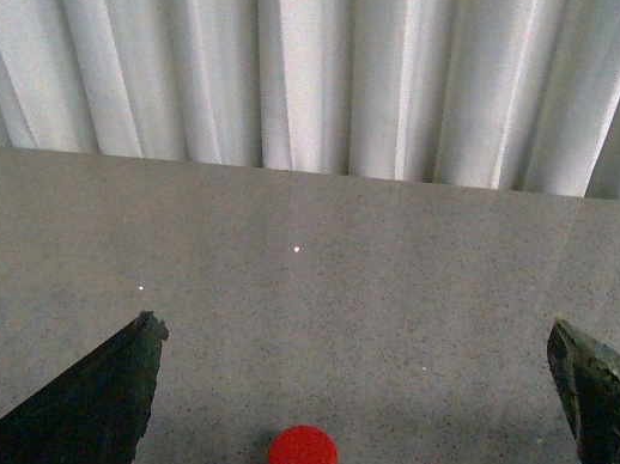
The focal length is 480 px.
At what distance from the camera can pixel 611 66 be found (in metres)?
0.556

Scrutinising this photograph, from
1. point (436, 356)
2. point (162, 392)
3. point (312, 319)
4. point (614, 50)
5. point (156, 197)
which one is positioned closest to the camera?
point (162, 392)

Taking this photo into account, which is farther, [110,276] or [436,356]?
[110,276]

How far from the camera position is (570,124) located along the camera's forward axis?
61.1 cm

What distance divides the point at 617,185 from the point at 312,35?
0.465 meters

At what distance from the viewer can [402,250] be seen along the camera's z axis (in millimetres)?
552

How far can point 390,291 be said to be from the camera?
488 mm

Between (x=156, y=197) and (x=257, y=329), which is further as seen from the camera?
(x=156, y=197)

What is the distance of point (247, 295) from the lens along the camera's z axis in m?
0.479

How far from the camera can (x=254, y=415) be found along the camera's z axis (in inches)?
14.17

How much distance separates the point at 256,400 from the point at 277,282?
14.9cm

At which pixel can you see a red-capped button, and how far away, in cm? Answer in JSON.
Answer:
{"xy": [304, 461], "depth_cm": 25.2}

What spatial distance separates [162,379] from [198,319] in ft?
0.242

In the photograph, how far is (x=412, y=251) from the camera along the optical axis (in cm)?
55.0

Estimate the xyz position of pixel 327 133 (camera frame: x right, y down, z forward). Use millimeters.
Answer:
(25, -143, 691)

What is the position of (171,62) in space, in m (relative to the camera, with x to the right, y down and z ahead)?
(-0.192, -0.235, 0.660)

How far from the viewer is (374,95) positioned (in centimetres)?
62.7

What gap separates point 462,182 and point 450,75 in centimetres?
14.8
